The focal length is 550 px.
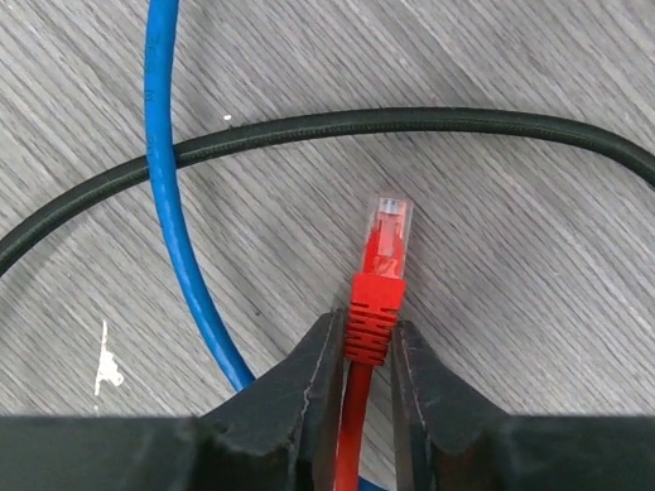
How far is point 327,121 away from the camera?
138mm

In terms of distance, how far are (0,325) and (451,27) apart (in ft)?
0.514

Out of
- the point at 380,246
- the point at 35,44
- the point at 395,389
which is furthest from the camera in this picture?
the point at 35,44

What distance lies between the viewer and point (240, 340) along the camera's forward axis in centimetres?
16.0

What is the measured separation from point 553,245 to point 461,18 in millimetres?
64

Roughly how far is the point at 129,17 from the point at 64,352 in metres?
0.099

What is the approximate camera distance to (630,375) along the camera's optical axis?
0.141 m

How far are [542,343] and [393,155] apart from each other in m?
0.066

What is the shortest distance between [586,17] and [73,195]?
13.9 centimetres

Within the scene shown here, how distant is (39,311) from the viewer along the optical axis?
6.70 inches

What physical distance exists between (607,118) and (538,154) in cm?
1.9

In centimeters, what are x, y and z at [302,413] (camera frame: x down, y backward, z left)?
(2.5, -8.2, 0.4)

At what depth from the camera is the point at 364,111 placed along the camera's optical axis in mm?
138

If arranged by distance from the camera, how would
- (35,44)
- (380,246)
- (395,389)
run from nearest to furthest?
(395,389) < (380,246) < (35,44)

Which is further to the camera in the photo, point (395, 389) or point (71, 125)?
point (71, 125)

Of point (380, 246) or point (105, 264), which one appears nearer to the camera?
point (380, 246)

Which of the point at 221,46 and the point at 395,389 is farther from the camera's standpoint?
the point at 221,46

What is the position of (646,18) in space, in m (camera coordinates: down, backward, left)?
(-0.057, -0.131, -0.080)

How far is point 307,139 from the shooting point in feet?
0.462

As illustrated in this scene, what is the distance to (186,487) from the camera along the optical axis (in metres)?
0.035

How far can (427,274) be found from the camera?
0.148 m

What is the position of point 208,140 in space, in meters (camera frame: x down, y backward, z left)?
(-0.026, -0.141, 0.029)

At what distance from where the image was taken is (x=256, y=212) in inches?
6.08
